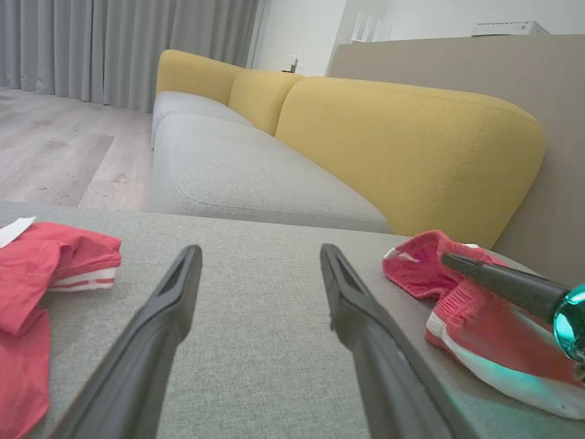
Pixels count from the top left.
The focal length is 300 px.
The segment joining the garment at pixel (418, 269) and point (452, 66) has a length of 106 cm.
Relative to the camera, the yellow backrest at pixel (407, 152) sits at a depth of 84 cm.
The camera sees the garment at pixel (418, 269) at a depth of 34 cm.
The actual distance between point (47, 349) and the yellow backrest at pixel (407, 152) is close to 86 cm.
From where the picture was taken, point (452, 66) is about 112 cm away.
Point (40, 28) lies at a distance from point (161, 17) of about 112 cm.
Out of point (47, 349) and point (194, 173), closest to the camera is point (47, 349).
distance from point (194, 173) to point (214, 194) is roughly 10 cm
